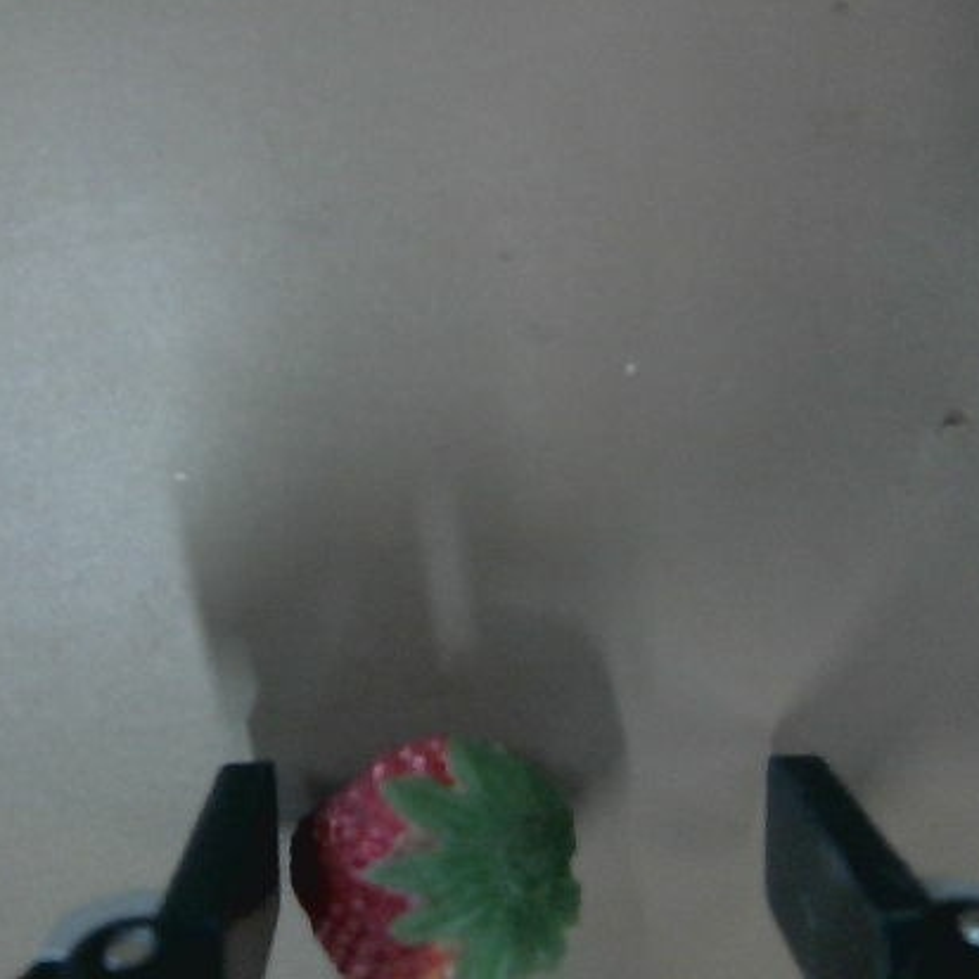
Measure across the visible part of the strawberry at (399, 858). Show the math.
Actual span: about 3.5 cm
Endpoints: (292, 858), (570, 858)
Span in pixels = 570 - 292 = 278 px
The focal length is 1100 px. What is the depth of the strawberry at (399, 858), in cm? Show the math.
Depth = focal length * actual span / span in pixels = 1100 * 3.5 / 278 = 13.8 cm
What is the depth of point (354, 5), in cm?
12.0
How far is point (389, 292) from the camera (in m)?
0.129
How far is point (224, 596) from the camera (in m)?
0.142
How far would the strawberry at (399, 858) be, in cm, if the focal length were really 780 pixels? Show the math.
Depth = focal length * actual span / span in pixels = 780 * 3.5 / 278 = 9.8 cm
